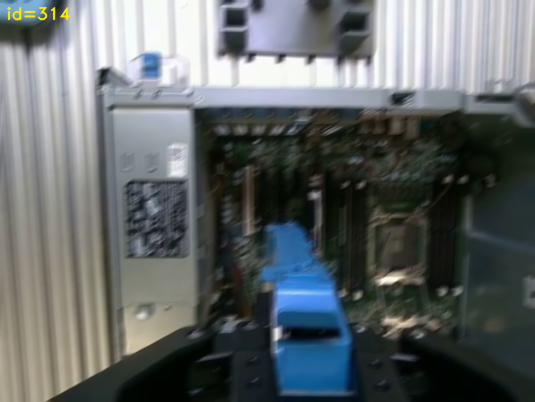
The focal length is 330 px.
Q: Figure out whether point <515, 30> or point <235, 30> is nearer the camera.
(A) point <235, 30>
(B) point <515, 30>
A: (A) point <235, 30>
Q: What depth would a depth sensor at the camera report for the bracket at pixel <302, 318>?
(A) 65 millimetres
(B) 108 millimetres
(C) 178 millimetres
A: (B) 108 millimetres
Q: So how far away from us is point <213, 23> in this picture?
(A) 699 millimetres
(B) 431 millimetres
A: (B) 431 millimetres
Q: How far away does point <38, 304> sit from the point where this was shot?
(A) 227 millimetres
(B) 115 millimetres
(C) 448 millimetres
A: (C) 448 millimetres
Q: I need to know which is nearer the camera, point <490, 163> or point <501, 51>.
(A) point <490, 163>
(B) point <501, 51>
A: (A) point <490, 163>
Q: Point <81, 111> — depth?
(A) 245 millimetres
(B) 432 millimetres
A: (B) 432 millimetres
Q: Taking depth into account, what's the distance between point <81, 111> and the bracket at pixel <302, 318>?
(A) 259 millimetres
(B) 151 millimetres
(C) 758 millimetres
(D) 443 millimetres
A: (D) 443 millimetres
